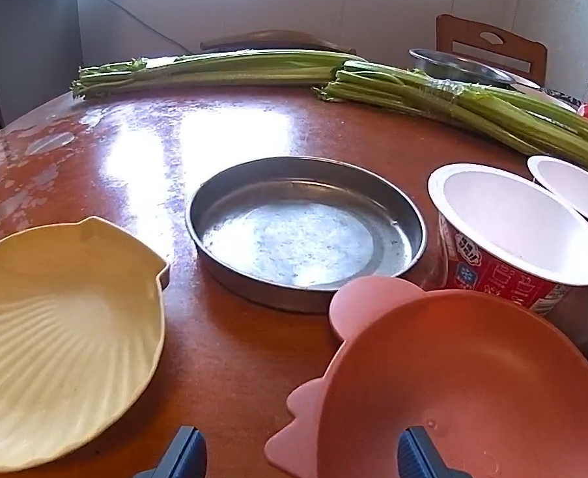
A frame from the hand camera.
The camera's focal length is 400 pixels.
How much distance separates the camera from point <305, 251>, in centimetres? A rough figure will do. 23 cm
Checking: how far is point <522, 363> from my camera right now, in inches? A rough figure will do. 6 in
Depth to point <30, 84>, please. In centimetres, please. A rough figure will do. 84 cm
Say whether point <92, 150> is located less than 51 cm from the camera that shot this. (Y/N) Y
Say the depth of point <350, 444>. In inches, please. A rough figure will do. 5 in
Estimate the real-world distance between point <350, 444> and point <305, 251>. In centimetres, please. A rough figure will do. 13 cm
